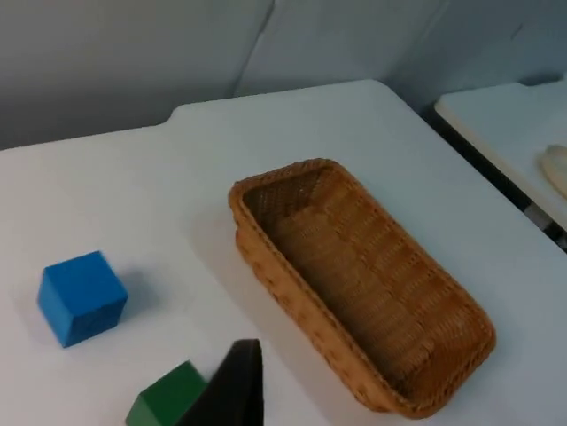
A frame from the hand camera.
Operator: Would the blue cube @ (81, 299) make it through a 5 cm-wide passage? (Y/N)
Robot: N
Operator: Which sits closer to the camera, the green cube @ (160, 406) or the basket, in this frame?
Robot: The green cube is in front.
Operator: Can you tell how far the blue cube @ (81, 299) is from the camera?
Robot: About 44.1 cm.
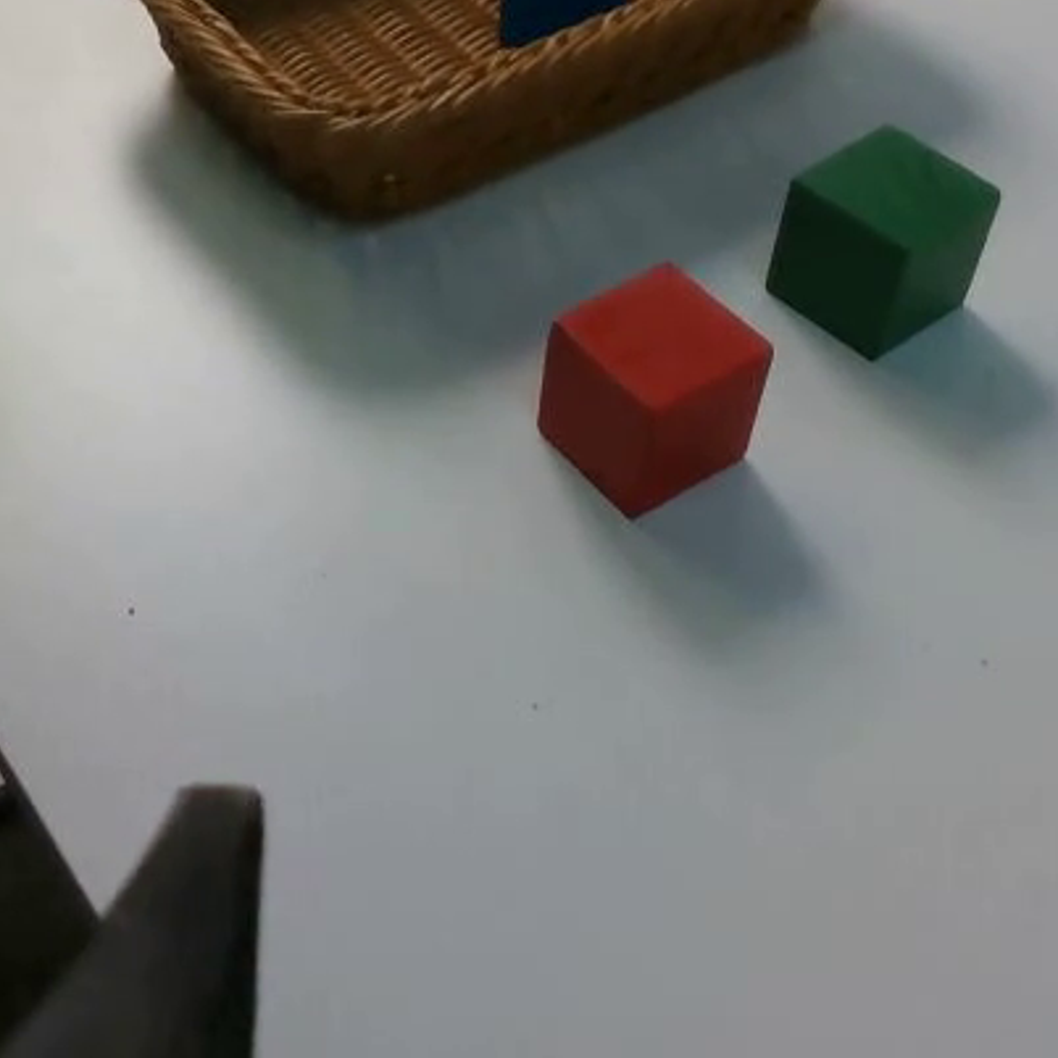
Operator: Would the red cube @ (656, 372) make it through a 10 cm-wide passage? (Y/N)
Robot: Y
Operator: Can you tell how far the red cube @ (656, 372) is from the camera?
Robot: About 48.6 cm.
